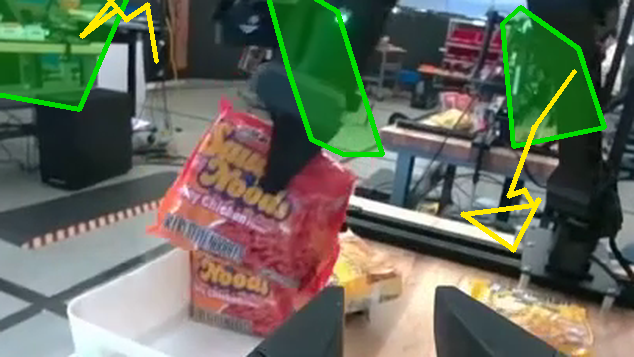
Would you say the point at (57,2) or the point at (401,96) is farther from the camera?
the point at (401,96)
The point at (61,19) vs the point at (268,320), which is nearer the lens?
the point at (268,320)
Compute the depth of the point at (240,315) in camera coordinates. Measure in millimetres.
approximately 469mm
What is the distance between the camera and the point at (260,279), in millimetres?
approximately 443mm
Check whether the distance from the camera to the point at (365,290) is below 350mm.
no
